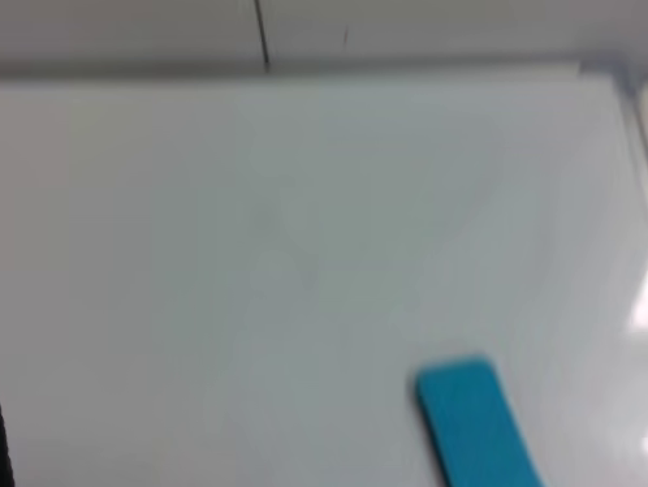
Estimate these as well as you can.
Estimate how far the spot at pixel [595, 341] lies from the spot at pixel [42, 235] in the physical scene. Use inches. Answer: Approx. 15.8 inches.
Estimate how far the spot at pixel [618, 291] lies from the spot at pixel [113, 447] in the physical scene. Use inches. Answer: Approx. 14.1 inches.
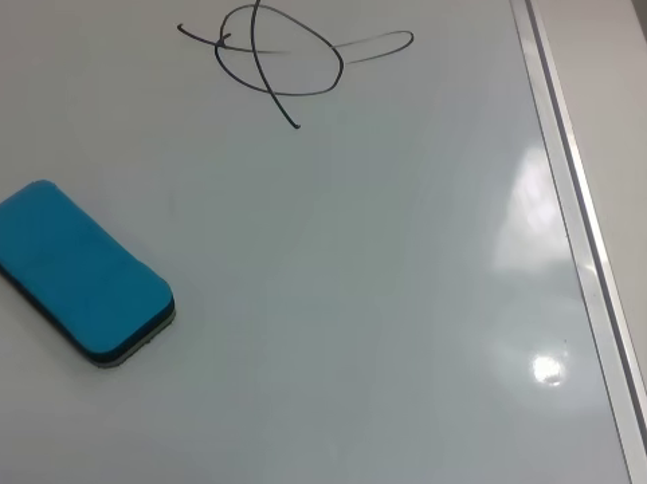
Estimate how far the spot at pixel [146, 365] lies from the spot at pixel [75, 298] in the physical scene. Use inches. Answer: Approx. 1.9 inches.
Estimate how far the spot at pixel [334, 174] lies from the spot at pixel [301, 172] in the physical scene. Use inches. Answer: Approx. 0.8 inches.
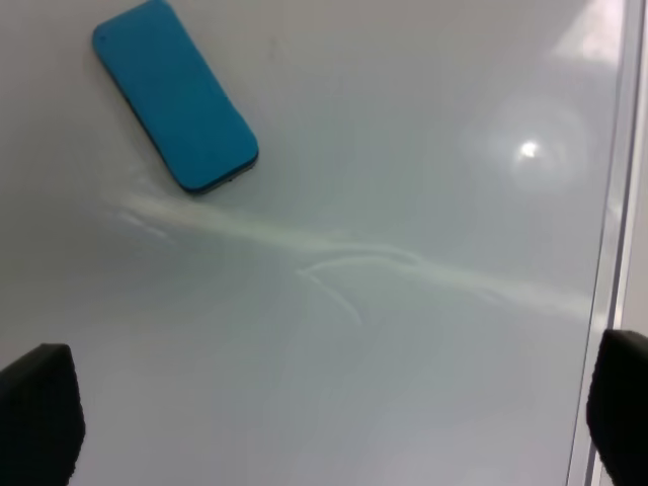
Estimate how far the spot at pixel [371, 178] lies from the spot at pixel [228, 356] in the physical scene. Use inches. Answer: Approx. 5.0 inches.
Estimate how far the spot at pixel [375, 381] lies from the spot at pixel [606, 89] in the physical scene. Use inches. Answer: Approx. 8.9 inches.
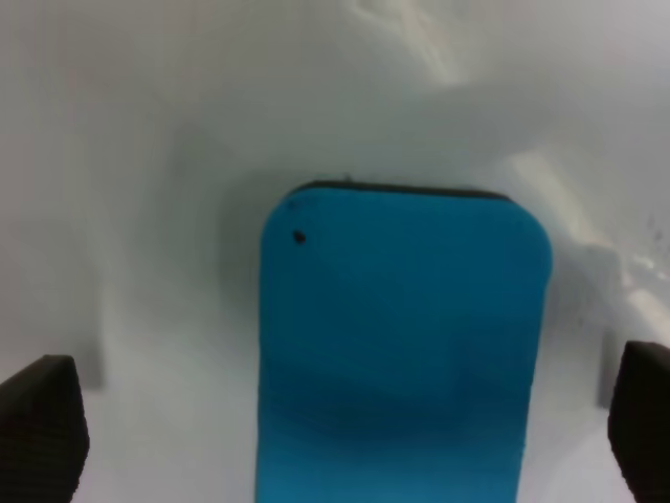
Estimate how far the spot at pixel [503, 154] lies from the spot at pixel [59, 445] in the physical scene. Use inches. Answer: Approx. 3.7 inches.
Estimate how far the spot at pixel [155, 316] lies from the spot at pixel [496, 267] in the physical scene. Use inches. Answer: Approx. 2.7 inches.
